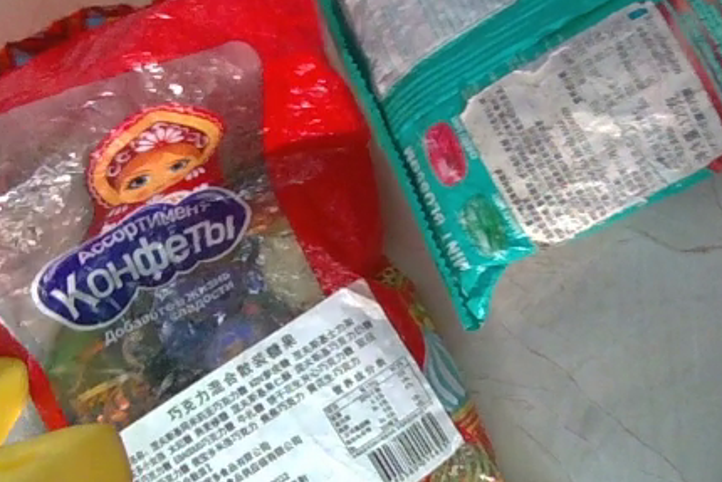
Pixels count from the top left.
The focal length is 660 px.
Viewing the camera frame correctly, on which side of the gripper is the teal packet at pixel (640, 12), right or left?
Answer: right
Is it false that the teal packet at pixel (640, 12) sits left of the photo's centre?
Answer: yes
